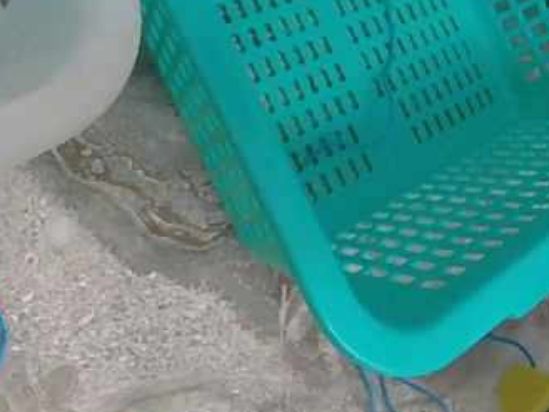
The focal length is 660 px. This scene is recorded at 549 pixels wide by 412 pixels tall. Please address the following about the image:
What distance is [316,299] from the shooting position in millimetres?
176

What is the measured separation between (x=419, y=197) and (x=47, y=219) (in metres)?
0.159

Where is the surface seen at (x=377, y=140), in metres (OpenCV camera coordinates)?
(0.051, -0.032, 0.323)

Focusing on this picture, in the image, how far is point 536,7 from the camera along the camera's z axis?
13.66 inches

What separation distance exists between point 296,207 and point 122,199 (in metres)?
0.109

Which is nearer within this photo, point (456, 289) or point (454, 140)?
point (456, 289)

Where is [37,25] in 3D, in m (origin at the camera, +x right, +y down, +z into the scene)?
(-0.066, -0.050, 0.178)

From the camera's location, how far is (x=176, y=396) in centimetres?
26.2

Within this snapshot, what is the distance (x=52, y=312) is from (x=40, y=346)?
0.012 m

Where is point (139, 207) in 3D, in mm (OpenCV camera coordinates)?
(-54, 0, 266)

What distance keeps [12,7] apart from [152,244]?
111 millimetres

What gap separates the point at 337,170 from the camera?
311 millimetres

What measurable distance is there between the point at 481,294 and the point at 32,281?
15.7cm

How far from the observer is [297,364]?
11.32 inches

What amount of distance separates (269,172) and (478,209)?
0.122m

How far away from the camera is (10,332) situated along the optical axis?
9.39 inches

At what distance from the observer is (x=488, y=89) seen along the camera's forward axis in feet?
1.201

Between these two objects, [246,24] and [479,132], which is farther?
[479,132]

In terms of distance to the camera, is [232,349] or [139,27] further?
[232,349]

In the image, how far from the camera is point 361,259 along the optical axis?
254mm

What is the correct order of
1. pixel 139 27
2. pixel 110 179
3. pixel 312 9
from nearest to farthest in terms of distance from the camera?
pixel 139 27
pixel 110 179
pixel 312 9

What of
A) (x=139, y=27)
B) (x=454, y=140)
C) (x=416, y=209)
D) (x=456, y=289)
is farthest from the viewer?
(x=454, y=140)

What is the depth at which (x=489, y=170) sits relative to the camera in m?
0.301
